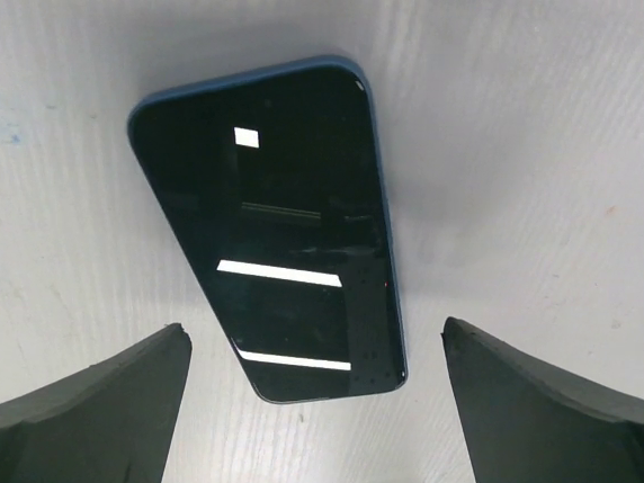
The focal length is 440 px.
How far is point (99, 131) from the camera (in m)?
0.14
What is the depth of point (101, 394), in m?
0.09
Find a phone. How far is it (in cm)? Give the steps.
Position in the image: (268, 225)
Endpoints: (188, 259), (389, 217)
Span in the image = √((389 - 188)² + (259 - 217)²) = 205 px
Actual span ≈ 7.2 cm
Depth = focal length × actual span / span in the image = 440 × 7.2 / 205 = 15.5 cm
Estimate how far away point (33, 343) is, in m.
0.20
